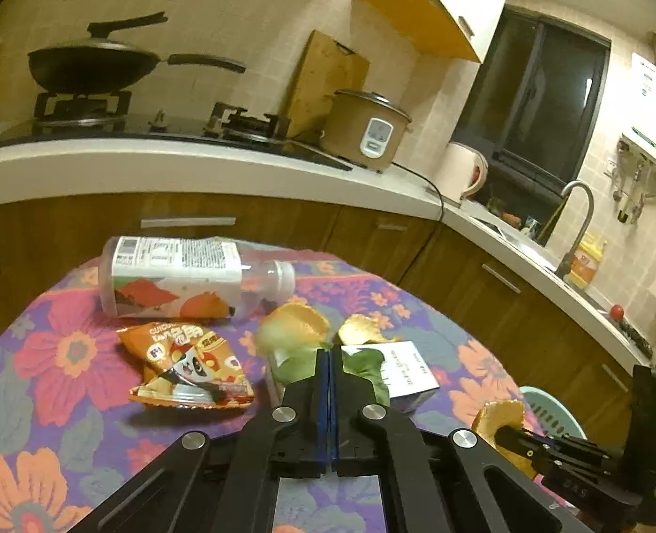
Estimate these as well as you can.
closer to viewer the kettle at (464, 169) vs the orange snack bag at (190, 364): orange snack bag
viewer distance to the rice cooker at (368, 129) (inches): 31.2
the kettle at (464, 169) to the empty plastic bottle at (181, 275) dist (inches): 41.3
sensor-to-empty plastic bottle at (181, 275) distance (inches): 8.1
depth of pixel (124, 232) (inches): 12.0
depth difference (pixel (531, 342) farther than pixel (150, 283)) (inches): 18.8
